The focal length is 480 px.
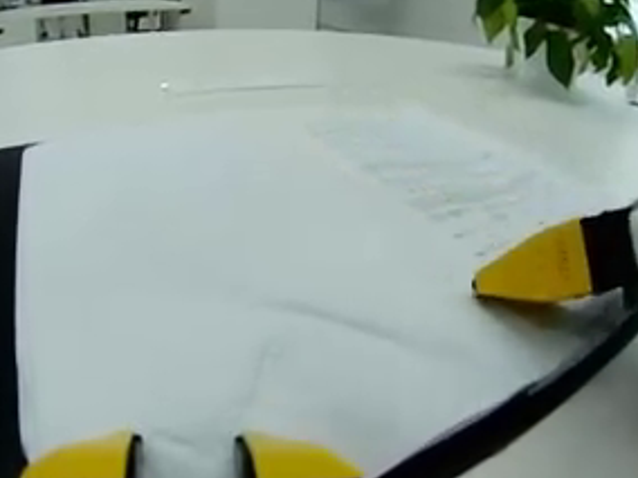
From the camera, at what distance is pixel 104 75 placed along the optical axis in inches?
20.61

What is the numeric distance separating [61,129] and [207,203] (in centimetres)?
18.9

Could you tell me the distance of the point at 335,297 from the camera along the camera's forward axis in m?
0.18

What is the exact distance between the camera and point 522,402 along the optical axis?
0.503ft

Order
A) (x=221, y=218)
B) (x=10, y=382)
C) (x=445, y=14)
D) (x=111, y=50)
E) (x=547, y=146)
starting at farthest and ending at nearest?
(x=445, y=14) → (x=111, y=50) → (x=547, y=146) → (x=221, y=218) → (x=10, y=382)

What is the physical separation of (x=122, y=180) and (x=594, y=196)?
32.6 centimetres

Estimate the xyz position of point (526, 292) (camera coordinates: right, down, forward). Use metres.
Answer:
(0.081, 0.020, 0.168)

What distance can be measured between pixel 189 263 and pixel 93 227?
58 millimetres

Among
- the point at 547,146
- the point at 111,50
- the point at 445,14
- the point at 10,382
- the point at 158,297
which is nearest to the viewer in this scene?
the point at 10,382

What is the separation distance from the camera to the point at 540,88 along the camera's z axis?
0.83 meters

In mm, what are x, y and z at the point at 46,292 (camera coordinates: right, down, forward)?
(-105, 22, 162)

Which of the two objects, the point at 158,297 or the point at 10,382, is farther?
the point at 158,297

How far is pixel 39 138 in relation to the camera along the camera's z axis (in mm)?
312

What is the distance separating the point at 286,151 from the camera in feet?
1.00

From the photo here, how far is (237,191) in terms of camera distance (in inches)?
9.81

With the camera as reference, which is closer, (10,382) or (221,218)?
(10,382)

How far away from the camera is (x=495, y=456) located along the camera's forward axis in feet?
0.43

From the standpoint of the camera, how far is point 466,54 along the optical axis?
113.2 centimetres

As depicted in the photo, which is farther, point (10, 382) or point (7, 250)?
point (7, 250)

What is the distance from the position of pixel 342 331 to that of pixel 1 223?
0.18 meters

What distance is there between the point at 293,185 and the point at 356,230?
0.06 m

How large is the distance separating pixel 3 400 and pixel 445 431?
0.444 ft

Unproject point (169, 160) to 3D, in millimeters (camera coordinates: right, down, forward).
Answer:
(-92, -49, 280)
